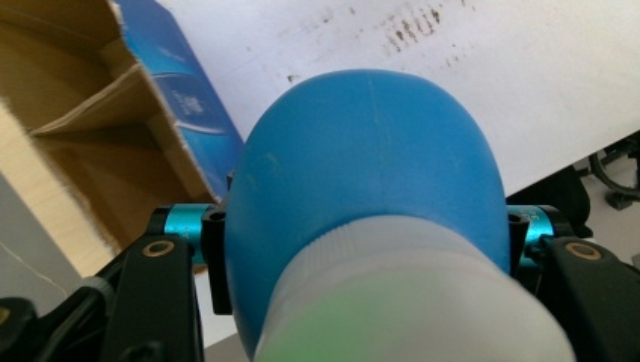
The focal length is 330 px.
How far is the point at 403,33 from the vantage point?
14.79 inches

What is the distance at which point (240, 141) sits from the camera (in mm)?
386

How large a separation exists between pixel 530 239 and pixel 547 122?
0.379 m

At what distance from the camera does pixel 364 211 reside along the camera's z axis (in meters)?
0.078

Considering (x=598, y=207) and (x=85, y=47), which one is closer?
(x=85, y=47)

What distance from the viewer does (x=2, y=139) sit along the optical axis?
1.363 feet

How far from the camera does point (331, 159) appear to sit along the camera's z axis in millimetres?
83

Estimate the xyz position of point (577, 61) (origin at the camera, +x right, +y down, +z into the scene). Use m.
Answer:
(0.303, -0.142, 0.383)

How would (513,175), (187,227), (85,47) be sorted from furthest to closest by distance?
(513,175), (85,47), (187,227)

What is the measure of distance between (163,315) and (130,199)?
278 millimetres

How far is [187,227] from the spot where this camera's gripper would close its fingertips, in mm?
53

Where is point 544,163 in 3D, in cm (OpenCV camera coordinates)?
(28.1, -2.2, 40.8)

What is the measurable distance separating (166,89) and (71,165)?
9.7 cm

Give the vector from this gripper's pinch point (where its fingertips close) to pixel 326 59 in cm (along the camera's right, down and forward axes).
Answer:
(-0.2, -14.4, 27.0)

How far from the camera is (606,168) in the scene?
3.238 ft

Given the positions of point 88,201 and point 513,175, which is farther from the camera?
point 513,175

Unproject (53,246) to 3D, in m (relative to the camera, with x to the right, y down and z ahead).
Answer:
(-0.951, 0.234, 1.159)

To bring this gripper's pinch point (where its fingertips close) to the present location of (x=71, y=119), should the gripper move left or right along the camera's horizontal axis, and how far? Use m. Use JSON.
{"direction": "left", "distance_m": 0.192}

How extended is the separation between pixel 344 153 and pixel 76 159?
270 millimetres

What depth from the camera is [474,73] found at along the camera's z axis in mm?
384

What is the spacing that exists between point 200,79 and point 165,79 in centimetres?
10.2

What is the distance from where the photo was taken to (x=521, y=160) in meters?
0.406

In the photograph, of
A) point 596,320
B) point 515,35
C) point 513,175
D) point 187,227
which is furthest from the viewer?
point 513,175

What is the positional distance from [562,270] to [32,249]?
155.2 centimetres

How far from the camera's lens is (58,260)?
1.169 m

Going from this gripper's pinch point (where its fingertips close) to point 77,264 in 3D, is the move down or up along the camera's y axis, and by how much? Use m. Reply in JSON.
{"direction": "down", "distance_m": 0.114}

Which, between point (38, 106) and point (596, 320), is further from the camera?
point (38, 106)
